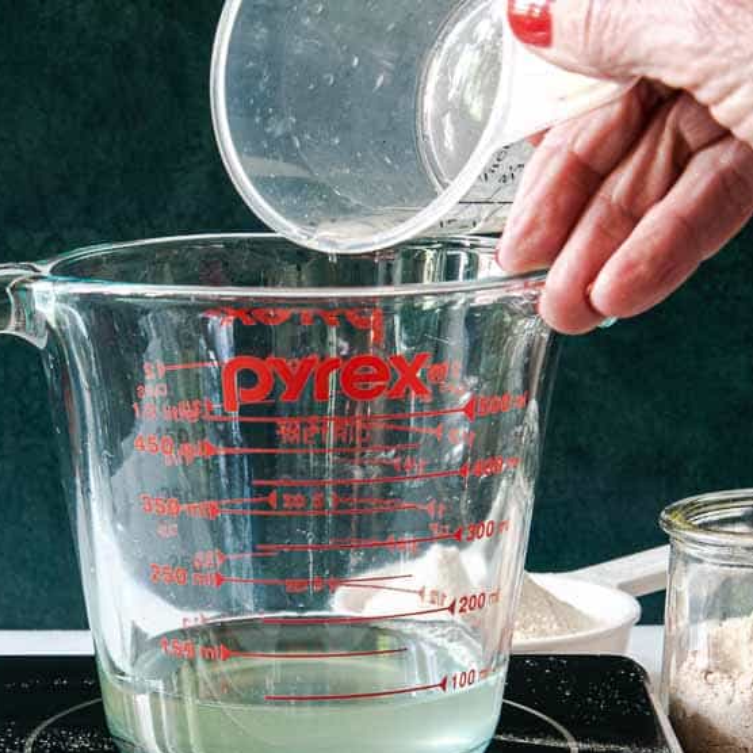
Input: Along the camera's depth axis, how much farther is the white measuring cup with flour at (546, 600) than the glass pyrex measuring cup at (262, 495)?
Output: Approx. 0.140 metres
Input: Distance of pixel (488, 369) relative to the glass pyrex measuring cup at (262, 495)?
Output: Approx. 0.049 metres
Input: Does pixel (240, 440) fall at a range of less than 0.3 metres from the camera?
Output: No
Input: Would pixel (489, 351) be more than 0.7 metres from the camera in this shot?
Output: No
Input: Depth to pixel (327, 541), please.
Output: Approx. 0.519 metres
Input: From where this photo was taken, how far away is pixel (488, 369)?
Output: Approx. 0.516 metres
Input: Estimate, in the real 3D scene, the distance from pixel (327, 541) to the white measuring cup with flour at (546, 600).
Output: Approx. 0.150 metres
